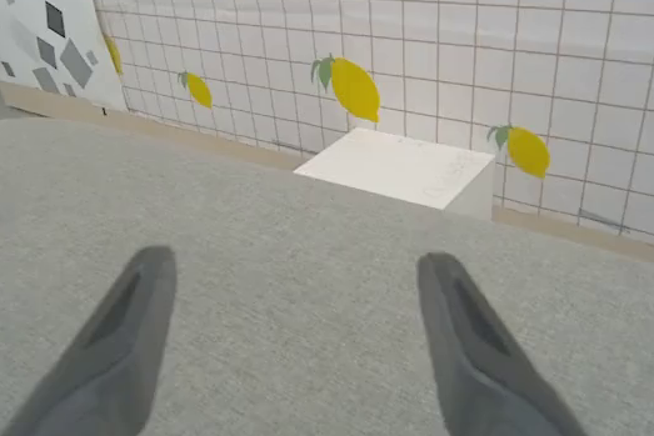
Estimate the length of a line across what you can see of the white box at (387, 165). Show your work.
Real size ~ 23.6 cm
Edges: (321, 152), (493, 188)
Size in the image = sqrt((493 - 321)**2 + (188 - 152)**2) = 176 px
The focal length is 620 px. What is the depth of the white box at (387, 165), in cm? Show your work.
Distance from the camera = focal length * real size / size in the image = 620 * 23.6 / 176 = 83.1 cm
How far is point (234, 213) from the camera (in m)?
0.330
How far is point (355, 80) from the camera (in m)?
0.895
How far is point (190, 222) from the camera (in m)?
0.323
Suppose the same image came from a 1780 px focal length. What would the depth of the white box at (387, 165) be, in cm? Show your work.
Distance from the camera = focal length * real size / size in the image = 1780 * 23.6 / 176 = 238.7 cm
